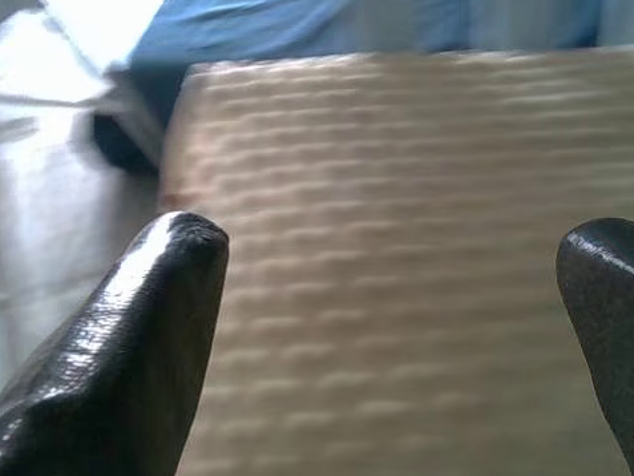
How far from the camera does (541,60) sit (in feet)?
0.926

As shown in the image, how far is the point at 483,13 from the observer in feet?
1.079

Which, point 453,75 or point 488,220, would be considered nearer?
point 488,220

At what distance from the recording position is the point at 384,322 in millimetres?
207

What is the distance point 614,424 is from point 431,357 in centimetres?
11.8

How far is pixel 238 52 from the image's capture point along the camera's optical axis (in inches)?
27.95

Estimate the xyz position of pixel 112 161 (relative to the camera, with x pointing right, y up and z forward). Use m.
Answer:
(-0.306, 0.115, 0.832)

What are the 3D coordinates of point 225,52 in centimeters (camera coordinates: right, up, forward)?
(-12.1, 24.5, 71.6)

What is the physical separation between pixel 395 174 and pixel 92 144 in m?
0.877

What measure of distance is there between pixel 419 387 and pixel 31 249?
83.2cm

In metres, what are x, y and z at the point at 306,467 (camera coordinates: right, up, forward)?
(-0.004, -0.080, 0.192)

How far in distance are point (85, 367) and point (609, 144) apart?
24.4cm

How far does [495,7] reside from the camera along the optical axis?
0.323 metres

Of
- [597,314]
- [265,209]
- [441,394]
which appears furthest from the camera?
[265,209]

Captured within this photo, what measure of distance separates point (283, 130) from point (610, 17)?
0.717 feet

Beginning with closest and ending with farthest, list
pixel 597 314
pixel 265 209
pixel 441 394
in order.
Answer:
pixel 597 314 < pixel 441 394 < pixel 265 209

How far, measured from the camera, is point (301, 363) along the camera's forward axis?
0.677ft

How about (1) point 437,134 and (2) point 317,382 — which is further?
(1) point 437,134

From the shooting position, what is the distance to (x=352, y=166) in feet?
0.827

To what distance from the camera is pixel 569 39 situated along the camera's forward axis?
32.1cm

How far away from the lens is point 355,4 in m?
0.323

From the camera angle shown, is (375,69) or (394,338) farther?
(375,69)

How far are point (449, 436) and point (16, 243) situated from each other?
0.870m
